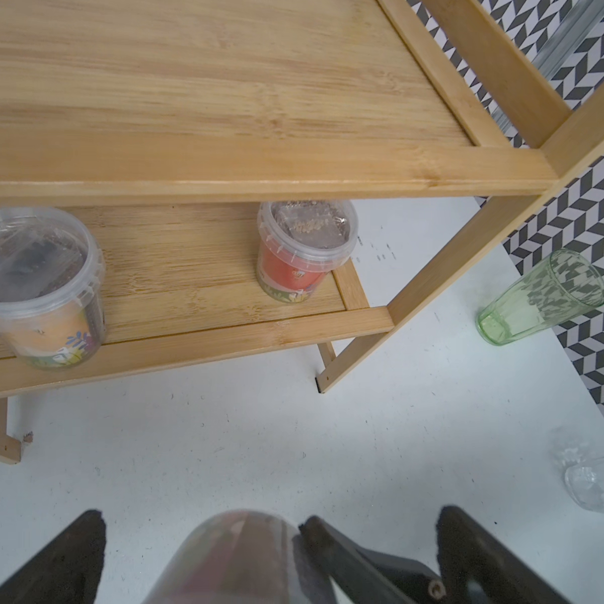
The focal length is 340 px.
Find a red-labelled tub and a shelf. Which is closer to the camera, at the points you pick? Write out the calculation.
Red-labelled tub: at (304, 245), depth ≈ 22.2 cm
Shelf: at (107, 78), depth ≈ 12.7 cm
Depths: 12.7 < 22.2
Answer: shelf
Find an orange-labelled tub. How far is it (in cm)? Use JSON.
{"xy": [34, 294], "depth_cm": 16.2}
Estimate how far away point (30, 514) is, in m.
0.319
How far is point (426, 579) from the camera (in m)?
0.126
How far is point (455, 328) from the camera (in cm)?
54.3
